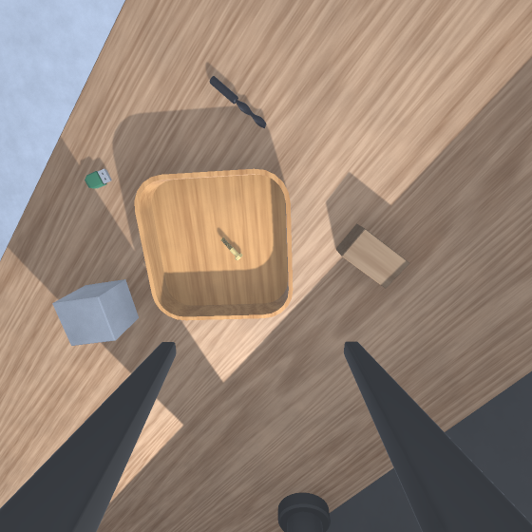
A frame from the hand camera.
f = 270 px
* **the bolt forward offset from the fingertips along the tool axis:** 21.2 cm
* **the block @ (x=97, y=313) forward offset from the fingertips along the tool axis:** 17.4 cm
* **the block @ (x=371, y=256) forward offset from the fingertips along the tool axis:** 17.9 cm
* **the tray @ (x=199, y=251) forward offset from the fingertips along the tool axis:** 22.2 cm
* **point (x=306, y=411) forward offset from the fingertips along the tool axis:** 21.1 cm
